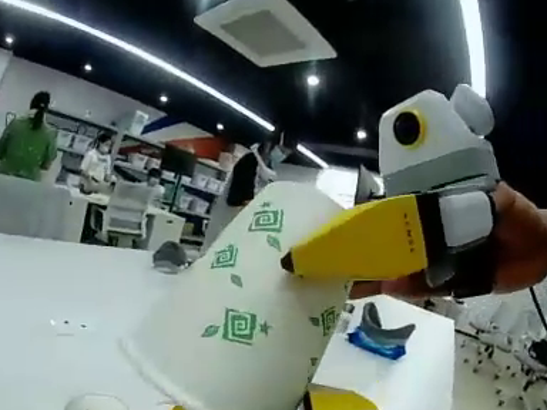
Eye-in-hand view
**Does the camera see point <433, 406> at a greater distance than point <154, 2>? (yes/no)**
No

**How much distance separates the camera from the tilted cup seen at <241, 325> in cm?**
8 centimeters

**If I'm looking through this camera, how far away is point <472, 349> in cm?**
361 centimeters

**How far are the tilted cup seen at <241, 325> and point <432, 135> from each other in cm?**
16 centimeters

